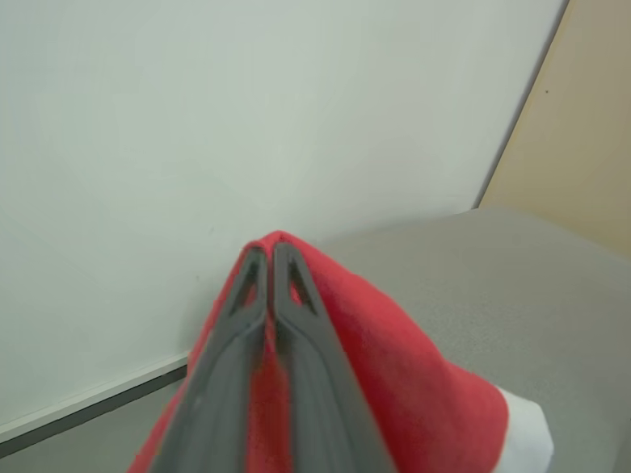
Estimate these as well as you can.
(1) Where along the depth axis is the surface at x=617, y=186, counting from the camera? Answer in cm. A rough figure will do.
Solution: roughly 112 centimeters
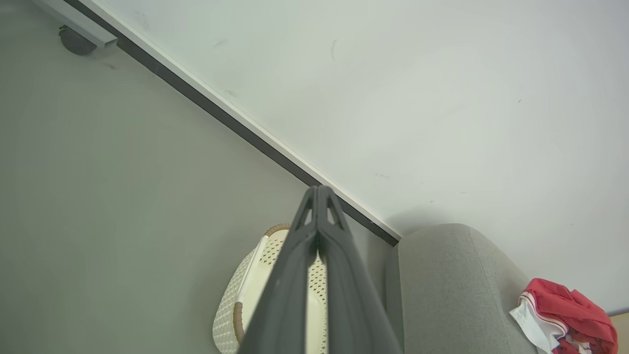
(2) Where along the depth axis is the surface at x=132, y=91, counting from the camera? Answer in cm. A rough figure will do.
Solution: roughly 54 centimeters
